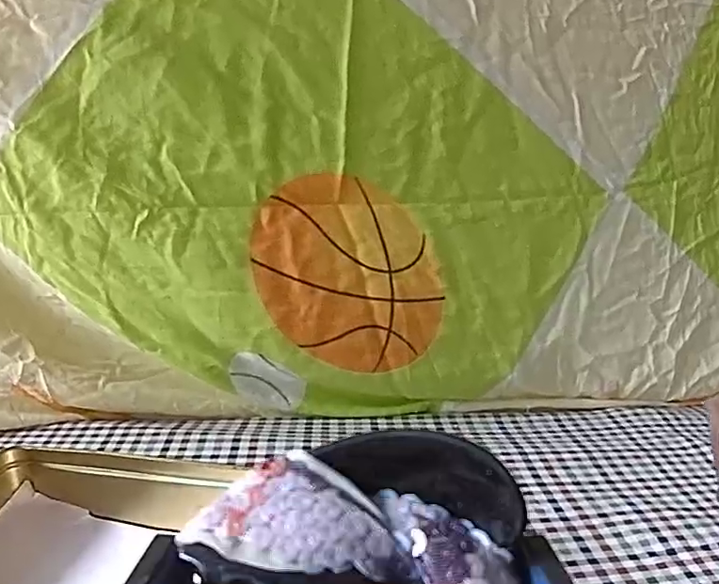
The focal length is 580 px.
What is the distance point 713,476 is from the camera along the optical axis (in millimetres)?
377

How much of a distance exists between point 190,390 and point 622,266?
1.304ft

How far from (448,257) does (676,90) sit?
0.292 meters

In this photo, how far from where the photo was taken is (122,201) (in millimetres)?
410

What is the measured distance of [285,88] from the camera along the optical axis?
418mm

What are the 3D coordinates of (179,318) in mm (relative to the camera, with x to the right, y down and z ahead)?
(-142, 18, 439)

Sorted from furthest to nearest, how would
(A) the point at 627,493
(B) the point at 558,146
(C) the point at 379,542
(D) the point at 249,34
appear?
1. (B) the point at 558,146
2. (D) the point at 249,34
3. (A) the point at 627,493
4. (C) the point at 379,542

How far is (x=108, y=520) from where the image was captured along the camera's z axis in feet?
0.983

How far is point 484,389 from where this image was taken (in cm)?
48.9

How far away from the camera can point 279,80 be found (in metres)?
0.416

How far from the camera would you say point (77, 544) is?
0.269 metres

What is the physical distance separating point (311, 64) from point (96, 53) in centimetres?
16.5

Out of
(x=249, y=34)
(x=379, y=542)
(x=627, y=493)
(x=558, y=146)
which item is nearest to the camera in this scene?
(x=379, y=542)

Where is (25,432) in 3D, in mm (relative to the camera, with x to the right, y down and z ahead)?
(-296, 113, 436)

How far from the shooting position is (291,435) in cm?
44.4

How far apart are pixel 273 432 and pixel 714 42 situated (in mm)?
582

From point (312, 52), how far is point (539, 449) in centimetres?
35.7

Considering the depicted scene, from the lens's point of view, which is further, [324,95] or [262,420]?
[262,420]

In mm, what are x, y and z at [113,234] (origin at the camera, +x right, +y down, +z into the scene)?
(-187, -50, 414)

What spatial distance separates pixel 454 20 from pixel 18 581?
0.490 m

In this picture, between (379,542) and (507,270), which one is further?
(507,270)

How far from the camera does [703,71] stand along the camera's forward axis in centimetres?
47.7

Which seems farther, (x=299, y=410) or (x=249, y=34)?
(x=299, y=410)
